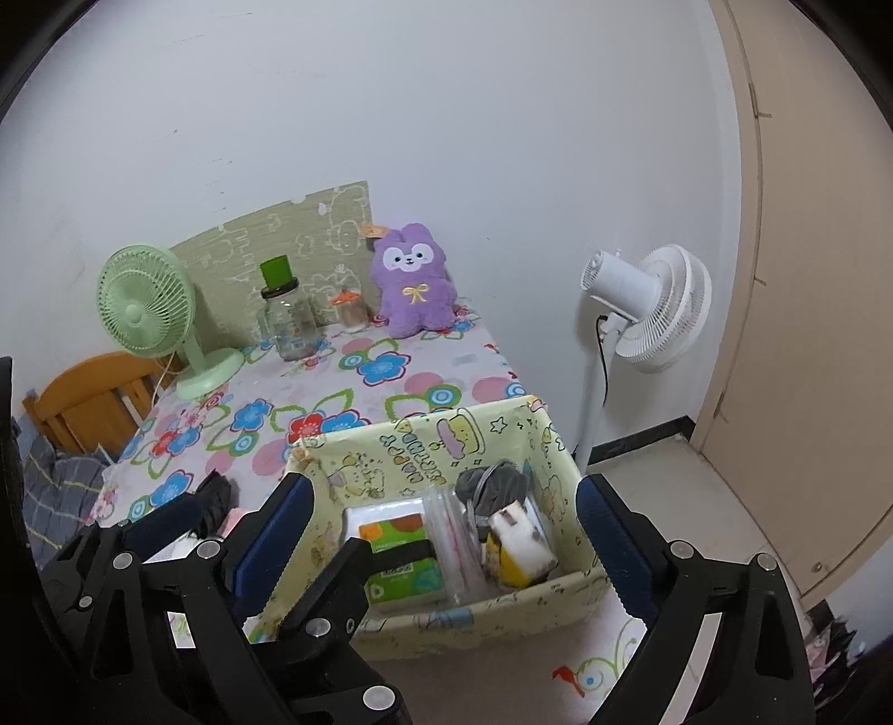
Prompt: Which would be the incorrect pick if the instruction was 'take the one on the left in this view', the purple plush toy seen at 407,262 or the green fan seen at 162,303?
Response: the purple plush toy

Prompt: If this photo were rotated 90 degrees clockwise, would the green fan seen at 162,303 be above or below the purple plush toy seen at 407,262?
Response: above

